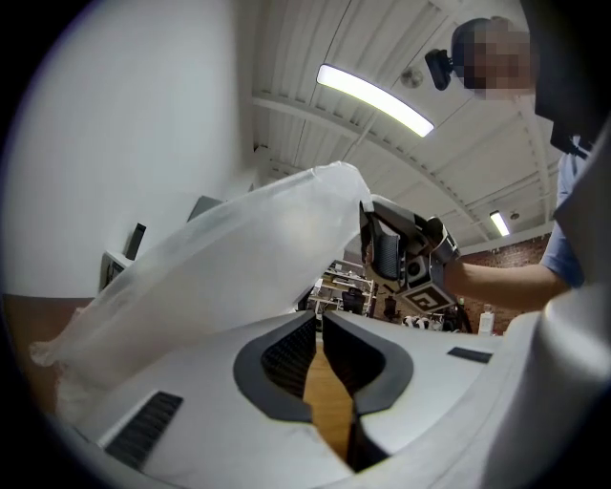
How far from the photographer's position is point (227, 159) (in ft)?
4.437

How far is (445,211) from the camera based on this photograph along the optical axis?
2240 millimetres

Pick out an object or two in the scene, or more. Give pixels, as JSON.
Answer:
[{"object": "bag", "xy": [220, 263]}]

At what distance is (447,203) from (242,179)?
3.412m

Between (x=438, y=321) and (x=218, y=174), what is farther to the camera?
(x=438, y=321)

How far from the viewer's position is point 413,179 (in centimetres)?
188.1

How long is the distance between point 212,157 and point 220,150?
0.430 ft

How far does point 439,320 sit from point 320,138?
13.964ft

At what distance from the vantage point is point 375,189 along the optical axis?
2.390 meters

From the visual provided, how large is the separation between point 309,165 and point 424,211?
240.6 centimetres

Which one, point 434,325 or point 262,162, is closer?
point 262,162

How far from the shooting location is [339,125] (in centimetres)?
133.9

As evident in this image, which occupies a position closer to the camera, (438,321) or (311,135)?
(311,135)

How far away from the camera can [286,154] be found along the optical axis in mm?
2109

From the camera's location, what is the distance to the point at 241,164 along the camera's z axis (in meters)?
1.717

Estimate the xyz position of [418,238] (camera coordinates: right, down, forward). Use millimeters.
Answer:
(133, -1, 161)

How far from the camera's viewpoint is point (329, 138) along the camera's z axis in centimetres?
168.1

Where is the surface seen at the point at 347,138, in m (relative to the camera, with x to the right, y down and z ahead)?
(0.430, -1.317, 1.617)
